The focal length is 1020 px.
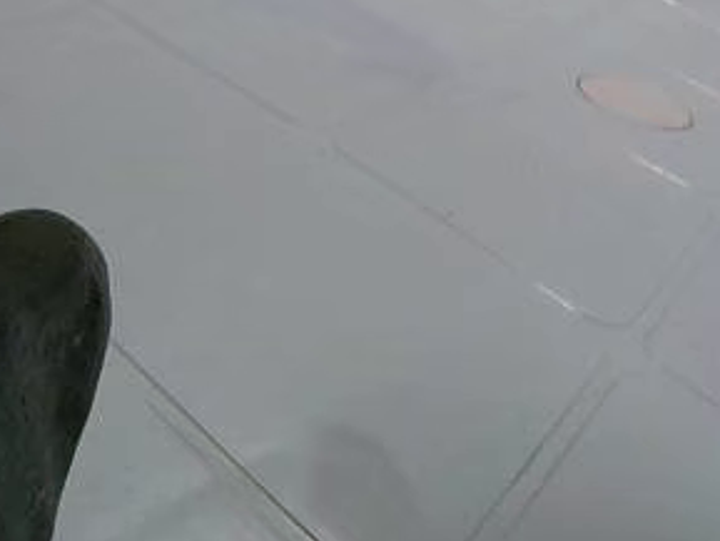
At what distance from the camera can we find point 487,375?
23.0 centimetres

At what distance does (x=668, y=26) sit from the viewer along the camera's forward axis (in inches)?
20.86

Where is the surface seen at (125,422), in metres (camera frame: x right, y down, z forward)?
(-0.043, 0.028, 0.191)

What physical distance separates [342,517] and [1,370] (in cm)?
11.7

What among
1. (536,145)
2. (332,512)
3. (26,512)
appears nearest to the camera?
(26,512)

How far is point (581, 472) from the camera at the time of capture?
20.9 centimetres

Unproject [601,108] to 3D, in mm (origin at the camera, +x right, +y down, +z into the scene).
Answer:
(96, -64, 398)

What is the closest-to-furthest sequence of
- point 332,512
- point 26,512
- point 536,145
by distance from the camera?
point 26,512 < point 332,512 < point 536,145

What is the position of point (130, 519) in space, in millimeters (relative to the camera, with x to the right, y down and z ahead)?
(-38, 41, 172)

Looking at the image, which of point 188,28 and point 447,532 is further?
point 188,28

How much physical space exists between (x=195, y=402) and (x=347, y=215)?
0.091m

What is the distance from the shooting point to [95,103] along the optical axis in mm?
300

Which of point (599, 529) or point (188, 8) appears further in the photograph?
point (188, 8)

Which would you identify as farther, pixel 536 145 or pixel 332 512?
pixel 536 145

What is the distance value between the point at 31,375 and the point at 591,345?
188mm

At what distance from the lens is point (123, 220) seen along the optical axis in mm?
249

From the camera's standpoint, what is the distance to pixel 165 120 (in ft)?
0.986

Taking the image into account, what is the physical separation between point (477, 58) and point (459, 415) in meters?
0.232

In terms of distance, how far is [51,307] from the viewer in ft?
0.285

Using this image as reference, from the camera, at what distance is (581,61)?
444mm

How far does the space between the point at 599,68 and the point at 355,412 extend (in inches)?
11.12

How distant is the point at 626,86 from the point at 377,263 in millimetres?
217

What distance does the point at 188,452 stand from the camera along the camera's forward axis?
0.188 metres
